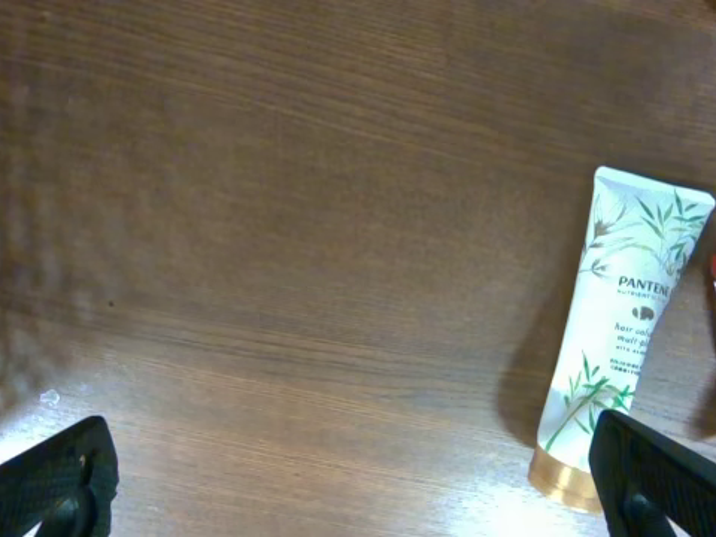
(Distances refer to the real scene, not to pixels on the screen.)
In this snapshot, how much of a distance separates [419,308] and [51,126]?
265 millimetres

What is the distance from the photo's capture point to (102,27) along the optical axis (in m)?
0.293

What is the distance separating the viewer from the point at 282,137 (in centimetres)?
30.7

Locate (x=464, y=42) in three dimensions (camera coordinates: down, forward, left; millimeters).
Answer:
(-138, 296, -65)

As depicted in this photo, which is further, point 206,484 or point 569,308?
point 206,484

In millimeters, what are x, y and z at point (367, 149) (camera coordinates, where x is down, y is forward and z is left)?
(-75, 308, -6)

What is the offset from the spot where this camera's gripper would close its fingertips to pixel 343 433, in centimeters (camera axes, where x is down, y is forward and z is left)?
(8.5, 25.3, 0.9)

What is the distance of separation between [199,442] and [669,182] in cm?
36.8

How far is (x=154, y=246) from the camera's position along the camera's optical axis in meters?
0.320

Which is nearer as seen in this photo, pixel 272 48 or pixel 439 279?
pixel 272 48

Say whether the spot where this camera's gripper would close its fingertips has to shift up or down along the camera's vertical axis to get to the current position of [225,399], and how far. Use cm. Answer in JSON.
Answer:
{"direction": "down", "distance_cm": 5.9}

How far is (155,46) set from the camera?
295 millimetres

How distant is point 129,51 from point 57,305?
174 mm

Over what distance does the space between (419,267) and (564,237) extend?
98mm

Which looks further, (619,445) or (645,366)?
(645,366)

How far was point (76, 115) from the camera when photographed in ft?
0.995

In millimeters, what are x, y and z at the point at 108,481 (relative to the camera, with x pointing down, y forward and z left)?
(42, 95, 49)

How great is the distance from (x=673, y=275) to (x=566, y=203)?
77 mm

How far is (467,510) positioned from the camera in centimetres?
36.3

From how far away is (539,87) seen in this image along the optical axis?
0.989 ft

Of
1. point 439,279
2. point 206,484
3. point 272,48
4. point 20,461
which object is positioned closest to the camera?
point 20,461

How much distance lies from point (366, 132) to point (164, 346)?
0.654 feet

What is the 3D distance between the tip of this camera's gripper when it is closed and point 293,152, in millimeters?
242

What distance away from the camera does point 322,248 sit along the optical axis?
321mm

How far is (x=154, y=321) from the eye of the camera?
1.085 feet

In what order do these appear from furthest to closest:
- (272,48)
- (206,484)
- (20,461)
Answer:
1. (206,484)
2. (272,48)
3. (20,461)

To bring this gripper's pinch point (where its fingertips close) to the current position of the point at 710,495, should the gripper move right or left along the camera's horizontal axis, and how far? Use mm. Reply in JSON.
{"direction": "right", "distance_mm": 50}
